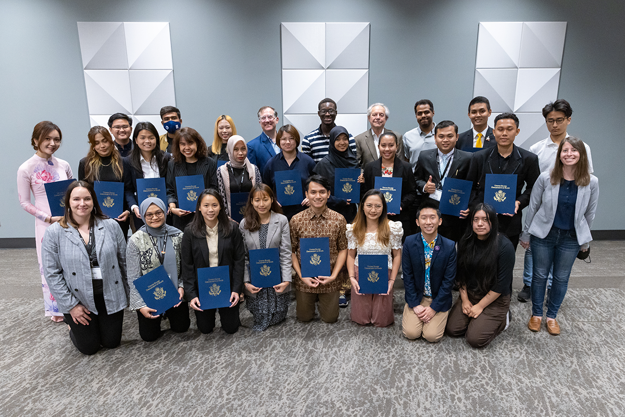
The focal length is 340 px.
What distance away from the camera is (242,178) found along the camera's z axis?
321cm

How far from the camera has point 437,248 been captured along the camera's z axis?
270cm

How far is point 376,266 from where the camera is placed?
278cm

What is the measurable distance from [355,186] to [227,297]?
1516 mm

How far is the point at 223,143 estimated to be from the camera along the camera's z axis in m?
3.67

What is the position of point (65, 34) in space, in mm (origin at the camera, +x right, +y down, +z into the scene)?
(-3362, -2368, 4656)

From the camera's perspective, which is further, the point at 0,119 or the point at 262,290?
the point at 0,119

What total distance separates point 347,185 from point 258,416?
6.55ft

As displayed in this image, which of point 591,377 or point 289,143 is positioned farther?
point 289,143

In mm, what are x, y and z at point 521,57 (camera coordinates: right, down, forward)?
(2949, -2139, 4828)

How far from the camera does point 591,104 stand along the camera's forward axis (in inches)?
197

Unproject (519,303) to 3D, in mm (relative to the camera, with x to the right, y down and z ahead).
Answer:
(2052, 942, 3385)

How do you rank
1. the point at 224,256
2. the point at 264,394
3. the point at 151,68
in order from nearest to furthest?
the point at 264,394 < the point at 224,256 < the point at 151,68

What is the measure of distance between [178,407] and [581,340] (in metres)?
3.07

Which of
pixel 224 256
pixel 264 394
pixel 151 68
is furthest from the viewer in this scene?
pixel 151 68

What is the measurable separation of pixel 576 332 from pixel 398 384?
1754 mm

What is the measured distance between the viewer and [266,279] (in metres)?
2.85

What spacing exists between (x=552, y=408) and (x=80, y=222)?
3.39 meters

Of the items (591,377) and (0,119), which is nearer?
(591,377)

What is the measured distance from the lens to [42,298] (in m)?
3.62

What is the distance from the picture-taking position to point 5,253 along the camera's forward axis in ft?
16.6

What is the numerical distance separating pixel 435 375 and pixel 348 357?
0.62 meters

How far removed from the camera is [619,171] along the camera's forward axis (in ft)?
17.0
